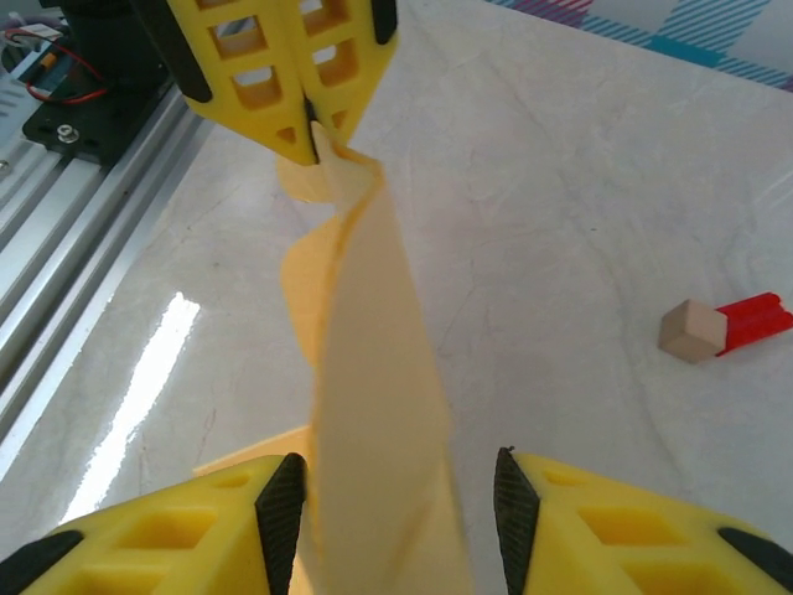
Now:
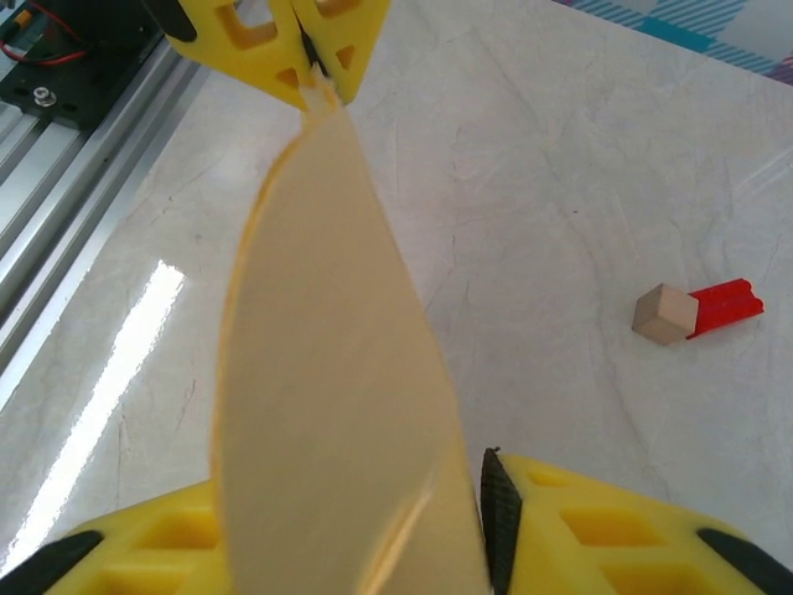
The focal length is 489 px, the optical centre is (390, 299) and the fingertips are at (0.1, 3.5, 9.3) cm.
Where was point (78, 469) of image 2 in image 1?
[98, 503]
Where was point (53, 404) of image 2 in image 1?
[75, 437]
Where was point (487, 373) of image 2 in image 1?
[511, 396]
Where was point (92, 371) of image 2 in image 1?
[113, 402]
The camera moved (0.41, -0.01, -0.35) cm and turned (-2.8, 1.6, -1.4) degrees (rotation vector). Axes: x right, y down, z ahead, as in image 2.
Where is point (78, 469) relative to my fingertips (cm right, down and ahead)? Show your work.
In image 1: (98, 503)
Lens distortion: small
Without the rotation = (98, 503) rotated by (2.8, -1.6, 1.4) degrees = (80, 471)
Parallax in x = 80 − 78 = 2 px, too small to triangulate
Depth by eye ≈ 26.6 cm
Right of the camera ≈ -17.2 cm
Down from the camera ≈ 9.4 cm
Offset = (right, down, depth) − fingertips = (-17.2, 9.4, 26.6) − (0.1, 3.5, 9.3) = (-17.3, 5.9, 17.3) cm
Between the fingers? no
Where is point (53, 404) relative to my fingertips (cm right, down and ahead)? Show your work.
In image 1: (75, 437)
Lens distortion: small
Without the rotation = (75, 437) rotated by (2.8, -1.6, 1.4) degrees = (56, 406)
Parallax in x = 56 − 53 = 3 px, too small to triangulate
Depth by eye ≈ 27.7 cm
Right of the camera ≈ -19.3 cm
Down from the camera ≈ 6.1 cm
Offset = (right, down, depth) − fingertips = (-19.3, 6.1, 27.7) − (0.1, 3.5, 9.3) = (-19.4, 2.6, 18.4) cm
Between the fingers? no
